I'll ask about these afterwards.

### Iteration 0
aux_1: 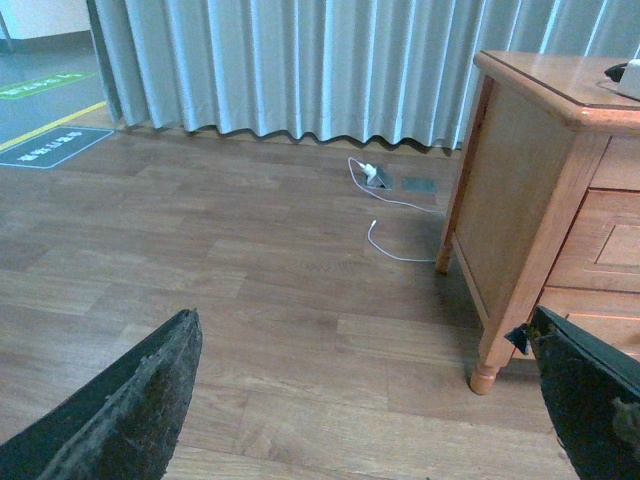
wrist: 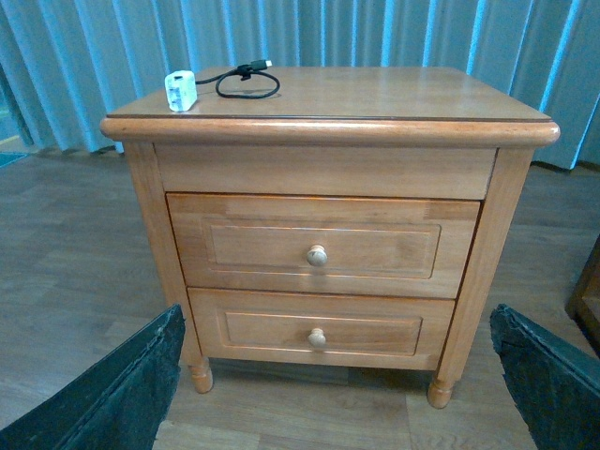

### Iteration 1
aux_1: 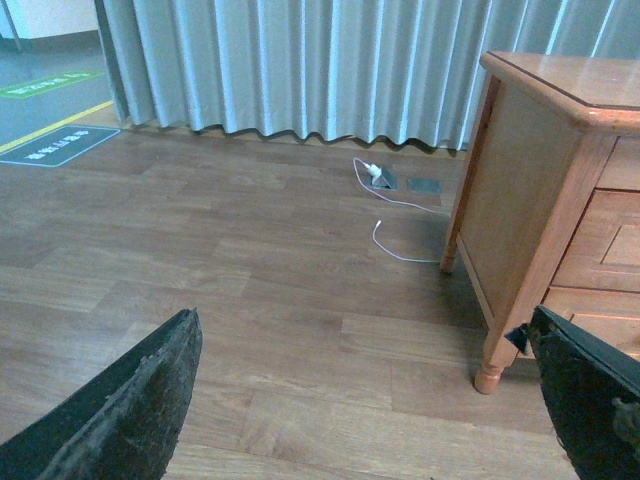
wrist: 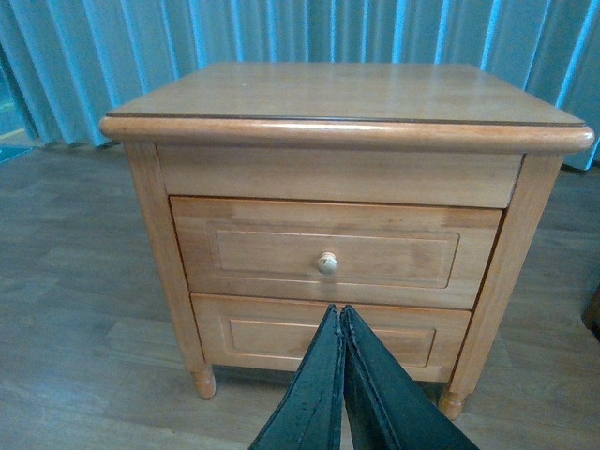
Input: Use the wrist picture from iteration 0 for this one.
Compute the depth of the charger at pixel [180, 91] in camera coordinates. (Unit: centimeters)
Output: Around 39.1 cm
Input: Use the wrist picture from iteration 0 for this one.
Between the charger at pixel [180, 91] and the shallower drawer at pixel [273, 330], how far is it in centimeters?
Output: Around 35.5 cm
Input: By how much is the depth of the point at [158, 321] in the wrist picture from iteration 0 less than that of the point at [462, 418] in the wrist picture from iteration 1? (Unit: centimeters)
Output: 52.2 cm
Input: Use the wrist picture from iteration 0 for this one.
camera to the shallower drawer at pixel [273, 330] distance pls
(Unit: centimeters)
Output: Around 56.4 cm
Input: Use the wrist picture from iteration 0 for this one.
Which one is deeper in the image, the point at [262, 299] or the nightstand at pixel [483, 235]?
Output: The point at [262, 299]
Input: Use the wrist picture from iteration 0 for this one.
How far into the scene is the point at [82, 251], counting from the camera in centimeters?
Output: Around 109.0 cm
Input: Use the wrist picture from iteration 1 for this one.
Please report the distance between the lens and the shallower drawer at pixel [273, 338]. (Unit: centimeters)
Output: Around 54.2 cm
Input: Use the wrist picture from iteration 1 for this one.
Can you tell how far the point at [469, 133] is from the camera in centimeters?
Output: Around 34.1 cm
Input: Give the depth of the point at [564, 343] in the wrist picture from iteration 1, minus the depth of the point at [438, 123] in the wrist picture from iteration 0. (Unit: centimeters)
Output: 37.4 cm
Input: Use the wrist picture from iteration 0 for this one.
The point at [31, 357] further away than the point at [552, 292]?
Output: No
